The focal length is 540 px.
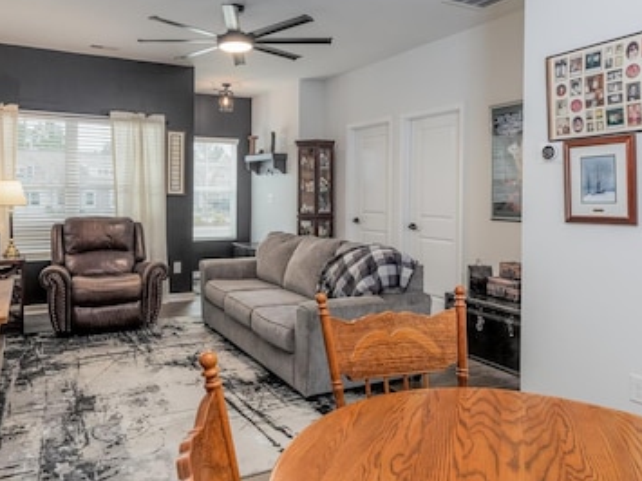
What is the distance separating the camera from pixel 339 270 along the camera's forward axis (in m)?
3.89

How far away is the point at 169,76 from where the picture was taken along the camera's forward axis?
599cm

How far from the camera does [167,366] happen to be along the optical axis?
388 cm

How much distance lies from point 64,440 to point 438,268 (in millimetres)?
3614

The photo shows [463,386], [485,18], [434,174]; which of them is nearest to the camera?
[463,386]

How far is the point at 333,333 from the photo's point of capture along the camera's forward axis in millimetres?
1661

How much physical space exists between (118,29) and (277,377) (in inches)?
130

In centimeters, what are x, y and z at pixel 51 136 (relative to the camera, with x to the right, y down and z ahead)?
(-291, -112, 552)

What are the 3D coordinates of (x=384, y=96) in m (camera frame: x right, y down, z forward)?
(0.67, -1.58, 5.82)

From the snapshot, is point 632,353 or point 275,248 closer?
point 632,353

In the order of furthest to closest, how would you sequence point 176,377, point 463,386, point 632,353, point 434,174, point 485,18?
point 434,174 → point 485,18 → point 176,377 → point 632,353 → point 463,386

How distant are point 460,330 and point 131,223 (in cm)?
425

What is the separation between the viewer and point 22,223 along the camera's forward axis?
5.46m

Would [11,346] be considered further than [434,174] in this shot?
No

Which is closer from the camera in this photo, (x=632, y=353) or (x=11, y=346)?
(x=632, y=353)

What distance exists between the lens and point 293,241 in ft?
16.2

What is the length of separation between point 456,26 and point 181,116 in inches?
126

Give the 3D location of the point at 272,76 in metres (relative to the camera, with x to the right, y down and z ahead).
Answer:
(-0.62, -2.05, 6.56)

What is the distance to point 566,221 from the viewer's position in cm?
287

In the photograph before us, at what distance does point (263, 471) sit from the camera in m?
2.53

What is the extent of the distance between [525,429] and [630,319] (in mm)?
1654

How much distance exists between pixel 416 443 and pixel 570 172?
209 cm

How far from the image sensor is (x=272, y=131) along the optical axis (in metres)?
7.37
